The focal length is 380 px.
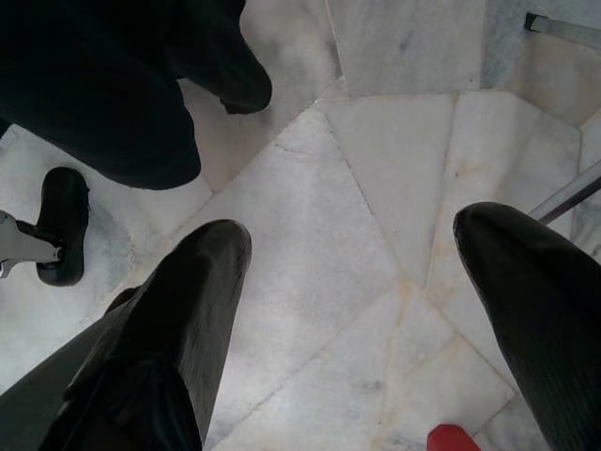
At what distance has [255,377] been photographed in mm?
628

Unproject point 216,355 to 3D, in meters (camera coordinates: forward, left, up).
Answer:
(0.078, 0.017, -0.028)

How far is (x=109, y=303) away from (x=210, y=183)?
24.9 cm

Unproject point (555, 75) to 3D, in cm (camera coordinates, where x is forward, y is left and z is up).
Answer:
(61.3, -41.4, 23.8)

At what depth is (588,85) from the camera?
62.1 centimetres

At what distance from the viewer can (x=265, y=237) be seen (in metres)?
0.60

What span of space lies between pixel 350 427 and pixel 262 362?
0.20 metres

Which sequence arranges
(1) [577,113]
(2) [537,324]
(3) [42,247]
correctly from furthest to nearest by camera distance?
1. (1) [577,113]
2. (3) [42,247]
3. (2) [537,324]

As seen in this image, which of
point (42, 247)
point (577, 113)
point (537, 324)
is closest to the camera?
point (537, 324)

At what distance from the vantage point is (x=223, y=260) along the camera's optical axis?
80 mm

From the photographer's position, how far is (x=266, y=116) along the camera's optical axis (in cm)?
58.3

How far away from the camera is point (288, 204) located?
60.3cm

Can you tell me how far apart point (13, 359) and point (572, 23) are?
3.397ft

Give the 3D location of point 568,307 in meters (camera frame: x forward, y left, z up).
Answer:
(0.062, -0.044, -0.014)

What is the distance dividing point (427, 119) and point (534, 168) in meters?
0.20

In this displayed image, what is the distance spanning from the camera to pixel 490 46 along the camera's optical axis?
0.60 m

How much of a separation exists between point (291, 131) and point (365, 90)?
132mm

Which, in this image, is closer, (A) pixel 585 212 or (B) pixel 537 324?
(B) pixel 537 324

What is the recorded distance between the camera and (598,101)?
62.6 cm

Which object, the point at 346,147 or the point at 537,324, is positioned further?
the point at 346,147

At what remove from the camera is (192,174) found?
0.30m

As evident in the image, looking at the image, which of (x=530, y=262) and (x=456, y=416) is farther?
(x=456, y=416)

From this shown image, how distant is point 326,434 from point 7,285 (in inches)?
22.38
